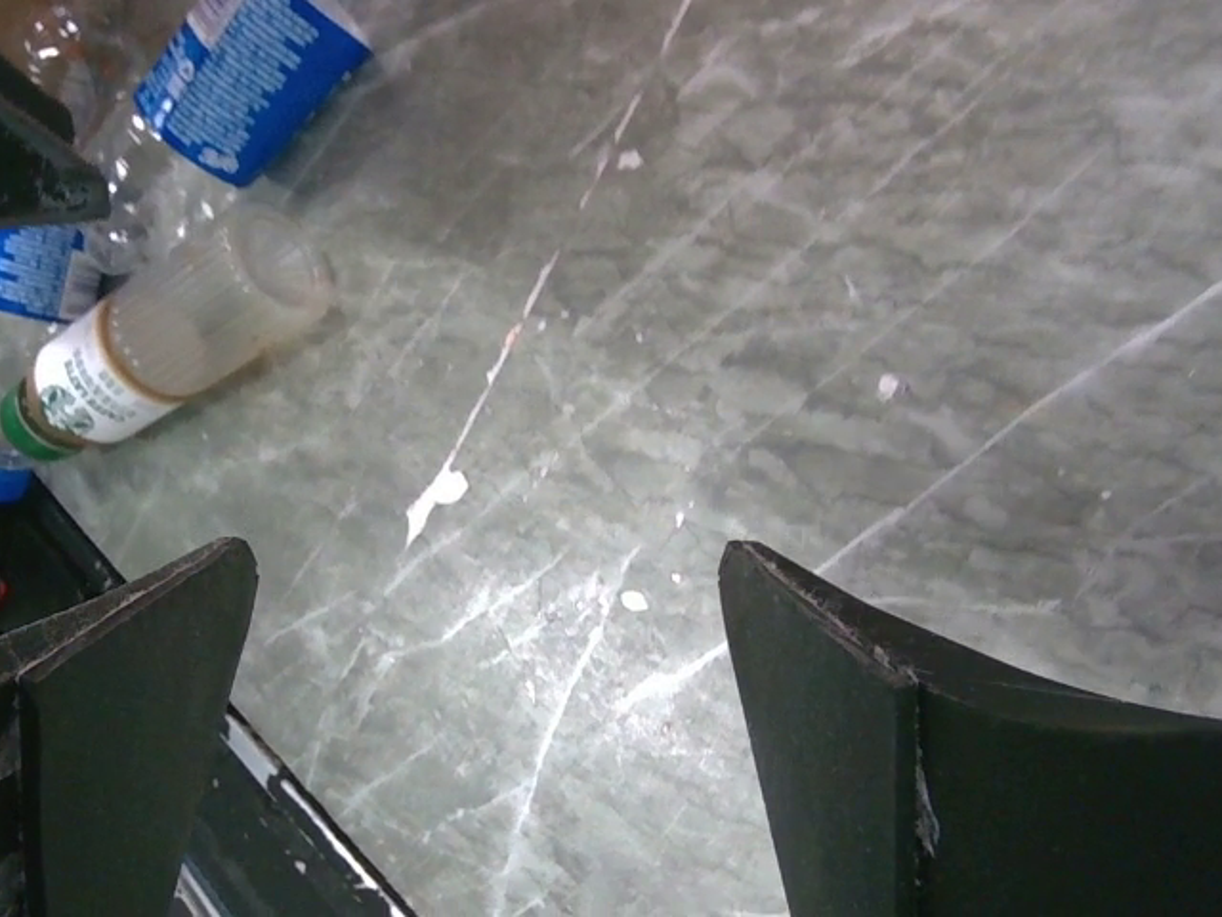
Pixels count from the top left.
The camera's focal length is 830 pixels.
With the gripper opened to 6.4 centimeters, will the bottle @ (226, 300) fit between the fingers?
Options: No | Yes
Yes
